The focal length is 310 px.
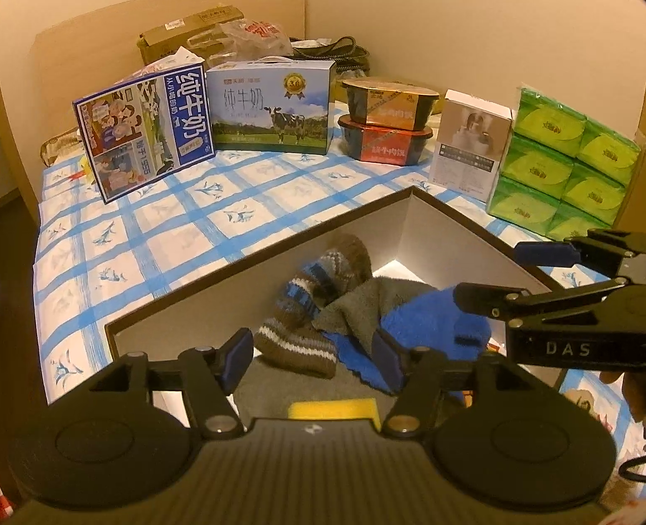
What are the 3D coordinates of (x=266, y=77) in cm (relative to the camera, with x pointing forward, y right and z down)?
(56.1, -11.6, -38.7)

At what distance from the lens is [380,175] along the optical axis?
609mm

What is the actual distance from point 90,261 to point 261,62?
53.5 cm

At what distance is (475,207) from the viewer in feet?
1.782

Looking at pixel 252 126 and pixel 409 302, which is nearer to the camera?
pixel 409 302

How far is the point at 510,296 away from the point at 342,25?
1.573 meters

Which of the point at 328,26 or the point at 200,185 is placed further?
the point at 328,26

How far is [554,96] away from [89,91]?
5.628 feet

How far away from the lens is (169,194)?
538 millimetres

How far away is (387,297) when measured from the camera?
0.983 ft

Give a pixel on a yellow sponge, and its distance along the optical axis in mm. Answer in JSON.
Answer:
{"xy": [335, 409], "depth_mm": 221}

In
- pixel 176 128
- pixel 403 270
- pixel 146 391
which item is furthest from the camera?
pixel 176 128

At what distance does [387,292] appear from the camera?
1.002 ft

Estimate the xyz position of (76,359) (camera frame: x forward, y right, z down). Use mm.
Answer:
(273, -294, 118)

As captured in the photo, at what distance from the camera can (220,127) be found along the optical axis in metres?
0.645

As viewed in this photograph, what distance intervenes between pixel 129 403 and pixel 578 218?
654mm

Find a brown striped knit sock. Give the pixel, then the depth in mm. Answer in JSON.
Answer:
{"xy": [310, 302], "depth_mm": 293}

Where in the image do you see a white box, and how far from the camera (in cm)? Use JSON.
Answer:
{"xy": [469, 148], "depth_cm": 51.4}

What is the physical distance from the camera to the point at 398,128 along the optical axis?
0.594 metres

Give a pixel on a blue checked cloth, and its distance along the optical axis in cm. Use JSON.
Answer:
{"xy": [155, 227], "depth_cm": 46.0}

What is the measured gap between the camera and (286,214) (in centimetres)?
49.5

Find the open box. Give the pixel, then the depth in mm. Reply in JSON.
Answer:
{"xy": [255, 261], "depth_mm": 252}
